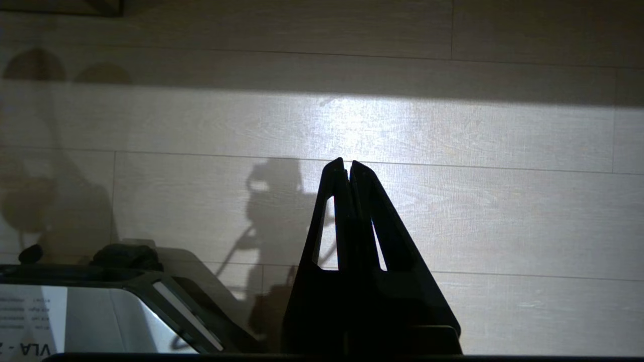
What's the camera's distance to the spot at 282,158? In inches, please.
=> Around 23.5 inches.
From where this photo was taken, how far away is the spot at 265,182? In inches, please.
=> 23.5 inches or so.
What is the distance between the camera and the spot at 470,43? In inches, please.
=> Close to 23.5 inches.
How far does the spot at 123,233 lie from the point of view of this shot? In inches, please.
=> That's 23.4 inches.
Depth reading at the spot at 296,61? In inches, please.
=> The depth is 23.5 inches.
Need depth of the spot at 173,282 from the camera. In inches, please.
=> I'd say 16.5 inches.
